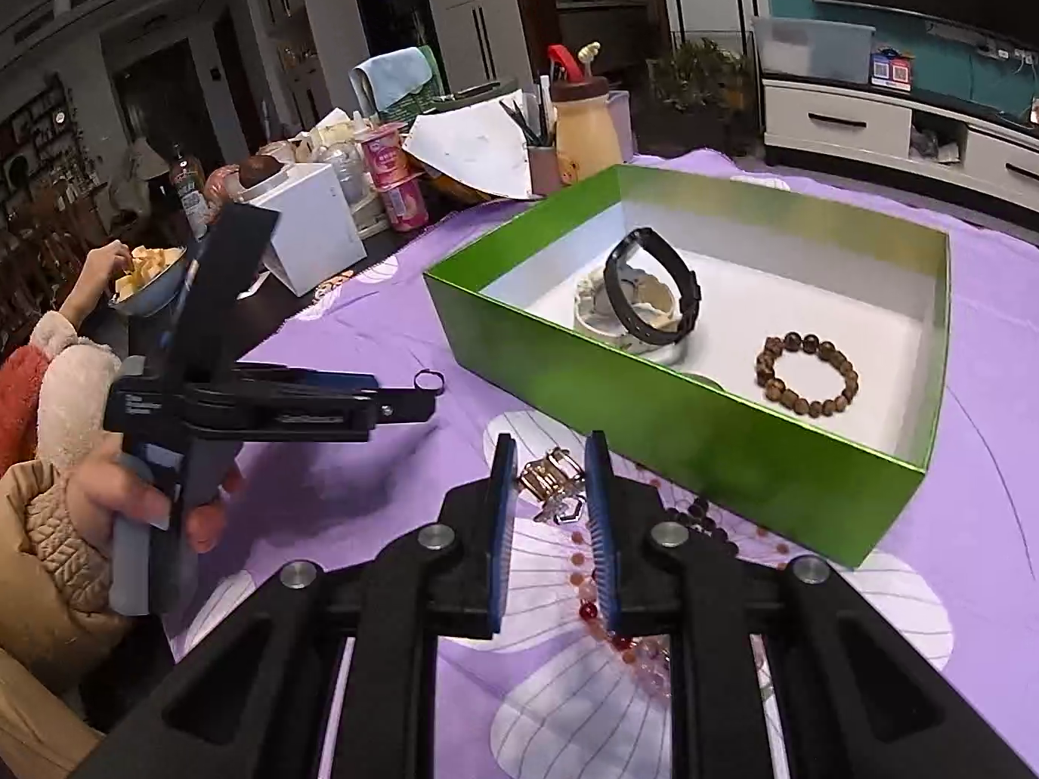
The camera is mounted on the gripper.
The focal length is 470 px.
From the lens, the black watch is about 0.273 m away.
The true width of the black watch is 0.068 m.
